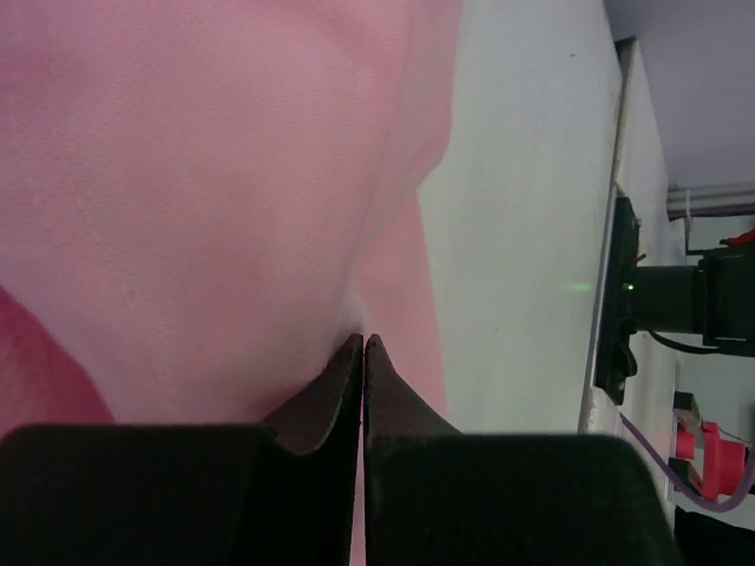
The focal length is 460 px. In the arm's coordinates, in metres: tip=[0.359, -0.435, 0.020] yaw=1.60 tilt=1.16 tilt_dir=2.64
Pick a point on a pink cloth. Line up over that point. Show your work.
Pink cloth: pixel (216, 162)
Going straight down, the gripper lands at: (358, 362)
Gap right in the picture ≈ -0.056 m
Gap up in the picture ≈ 0.050 m
Picture right, in the arm's axes = (cos(yaw), sin(yaw)) = (cos(1.60), sin(1.60)) = (-0.029, 1.000)
Picture up, in the arm's axes = (-sin(yaw), cos(yaw)) = (-1.000, -0.029)
Move = gap right × picture right + gap up × picture up = -0.056 × (-0.029, 1.000) + 0.050 × (-1.000, -0.029) = (-0.048, -0.057) m
New position = tip + move = (0.359, -0.435) + (-0.048, -0.057) = (0.311, -0.492) m
Length of the move = √((-0.048)² + (-0.057)²) = 0.075 m
Lined up to begin with (within 0.02 m)? 0.075 ≥ 0.02, so no
